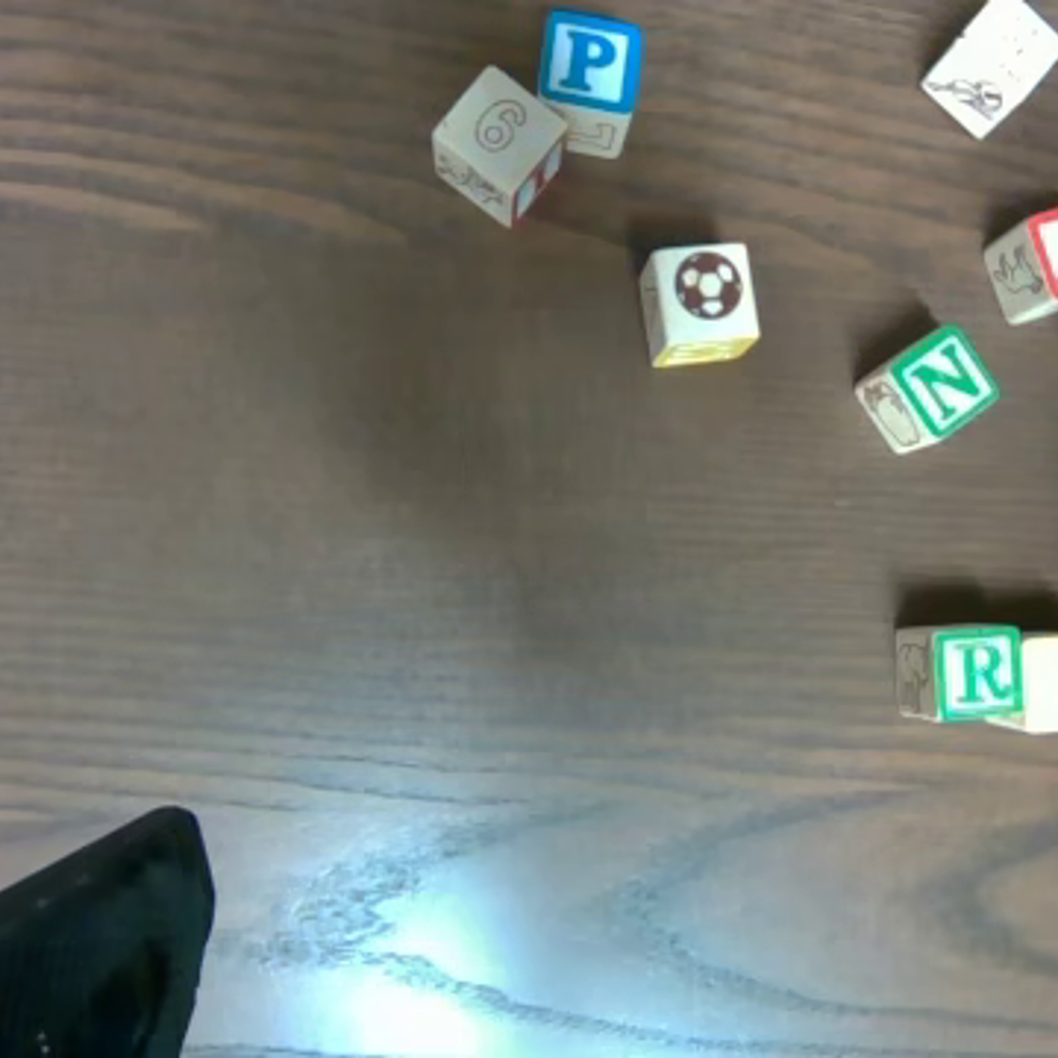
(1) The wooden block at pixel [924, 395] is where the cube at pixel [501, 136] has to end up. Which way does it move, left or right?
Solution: Right.
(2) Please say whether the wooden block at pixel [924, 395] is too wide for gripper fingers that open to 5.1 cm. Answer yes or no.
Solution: No.
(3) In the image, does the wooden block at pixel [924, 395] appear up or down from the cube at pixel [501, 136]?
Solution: Down.
